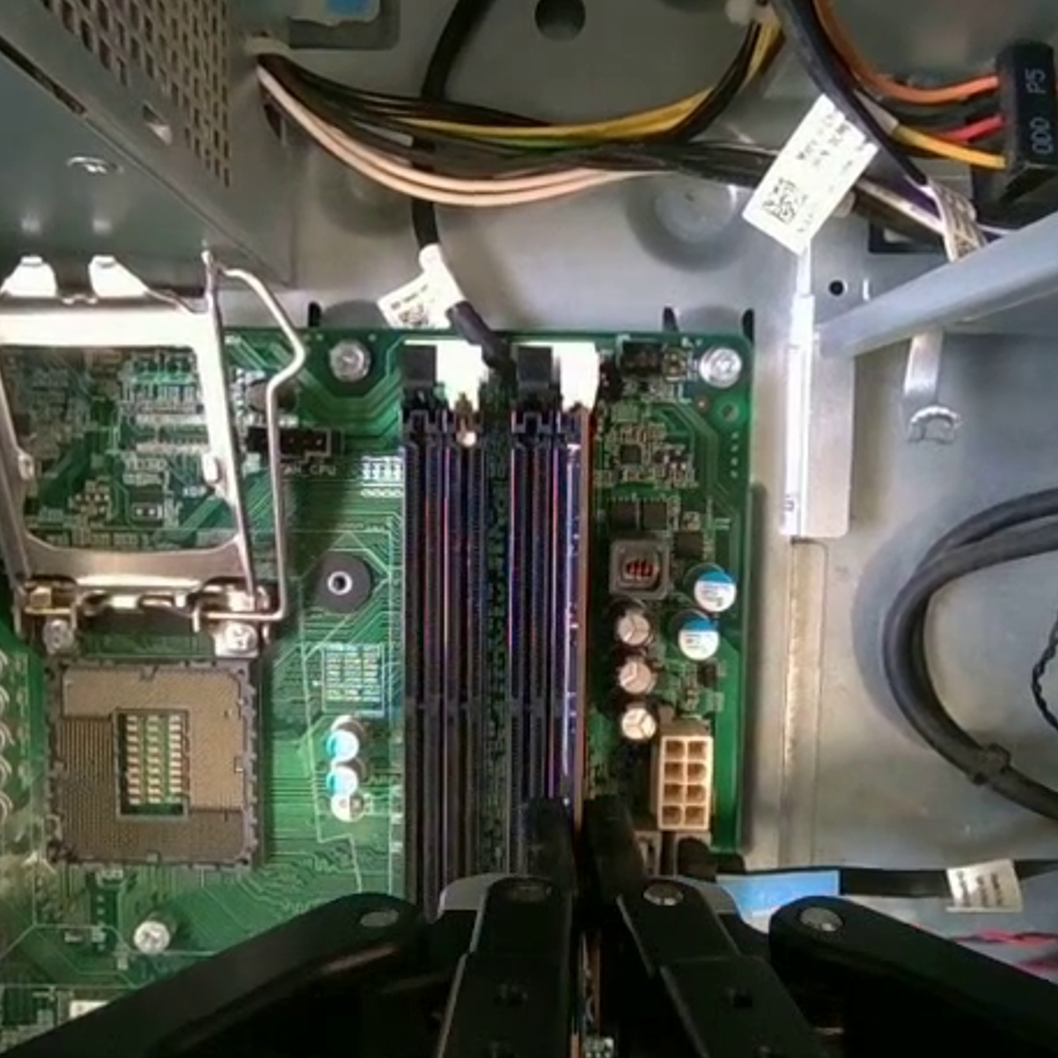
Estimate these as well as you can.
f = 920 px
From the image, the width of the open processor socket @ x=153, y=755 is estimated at 41 mm.
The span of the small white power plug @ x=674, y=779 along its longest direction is 22 mm.
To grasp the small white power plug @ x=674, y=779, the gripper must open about 11 mm.
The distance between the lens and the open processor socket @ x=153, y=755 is 183 mm.
